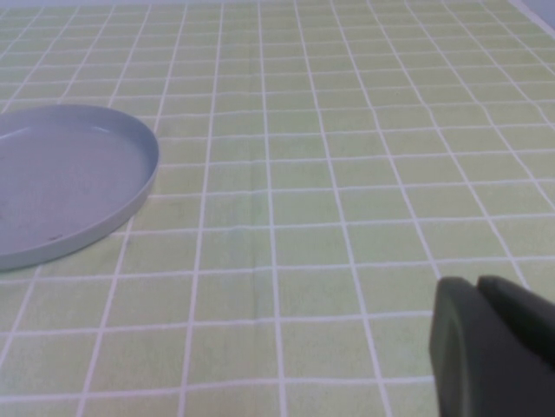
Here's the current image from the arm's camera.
Does the surface at x=182, y=100 appear deeper in the image than the surface at x=333, y=401? Yes or no?
Answer: Yes.
Compute the depth of the surface at x=177, y=265 in camera coordinates.
Answer: 306mm.
Which has the larger depth value, the surface at x=35, y=222 or the surface at x=545, y=136?
Answer: The surface at x=545, y=136.
Is the surface at x=40, y=327 nearer the camera than the surface at x=391, y=132 is? Yes or no?
Answer: Yes.
Please determine how far apart the surface at x=333, y=401 and the surface at x=35, y=222 are.
Answer: 217mm.
